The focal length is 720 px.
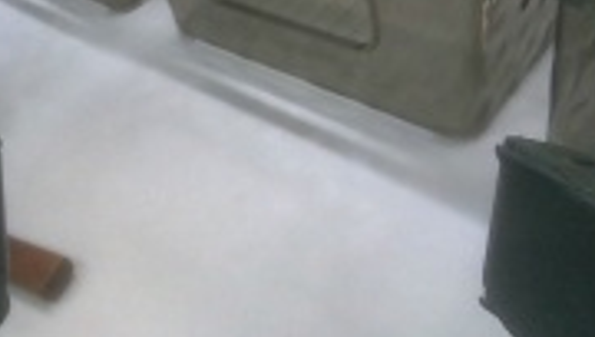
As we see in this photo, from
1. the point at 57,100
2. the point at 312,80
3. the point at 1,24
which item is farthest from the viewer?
the point at 1,24

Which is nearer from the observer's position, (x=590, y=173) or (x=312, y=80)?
(x=590, y=173)

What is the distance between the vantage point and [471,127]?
0.260 metres

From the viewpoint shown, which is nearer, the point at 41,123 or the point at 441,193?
the point at 441,193

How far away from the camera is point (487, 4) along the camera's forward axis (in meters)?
0.222

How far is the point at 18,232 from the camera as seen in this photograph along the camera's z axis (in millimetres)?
267

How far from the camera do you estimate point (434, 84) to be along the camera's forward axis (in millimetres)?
248

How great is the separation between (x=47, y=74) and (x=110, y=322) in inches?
5.74

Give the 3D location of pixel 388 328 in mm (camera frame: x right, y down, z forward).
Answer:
(26, 47, 222)

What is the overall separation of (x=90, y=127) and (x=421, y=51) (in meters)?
0.143

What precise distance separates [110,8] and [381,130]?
0.163m

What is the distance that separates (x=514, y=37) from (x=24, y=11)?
0.252 m

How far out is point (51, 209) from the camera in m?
0.273

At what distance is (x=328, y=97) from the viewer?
0.289 meters

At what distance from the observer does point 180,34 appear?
1.092 ft

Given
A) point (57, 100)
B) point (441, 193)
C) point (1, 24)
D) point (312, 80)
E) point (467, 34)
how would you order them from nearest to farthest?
point (467, 34), point (441, 193), point (312, 80), point (57, 100), point (1, 24)

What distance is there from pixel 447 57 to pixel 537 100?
0.053 metres

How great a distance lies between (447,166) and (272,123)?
6.8 centimetres

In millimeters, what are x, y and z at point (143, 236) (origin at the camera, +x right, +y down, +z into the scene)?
(-56, 25, 257)

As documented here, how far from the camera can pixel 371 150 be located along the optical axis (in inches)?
10.56

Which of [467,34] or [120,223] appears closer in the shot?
[467,34]

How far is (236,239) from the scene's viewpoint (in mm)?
251

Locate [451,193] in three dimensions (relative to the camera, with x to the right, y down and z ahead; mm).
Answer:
(50, 8, 251)
